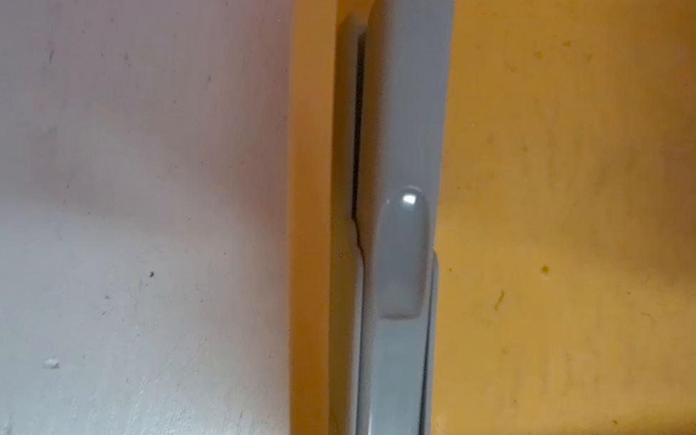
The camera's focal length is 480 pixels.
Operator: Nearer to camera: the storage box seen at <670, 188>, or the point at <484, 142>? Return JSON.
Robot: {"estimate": "point at <484, 142>"}
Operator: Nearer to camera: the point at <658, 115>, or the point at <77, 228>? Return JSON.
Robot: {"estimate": "point at <77, 228>"}
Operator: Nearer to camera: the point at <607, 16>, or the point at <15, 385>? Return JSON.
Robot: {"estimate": "point at <15, 385>"}
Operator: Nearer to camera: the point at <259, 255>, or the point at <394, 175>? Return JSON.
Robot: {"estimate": "point at <394, 175>"}
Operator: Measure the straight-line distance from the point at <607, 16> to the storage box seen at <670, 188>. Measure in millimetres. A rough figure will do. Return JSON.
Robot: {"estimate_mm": 71}
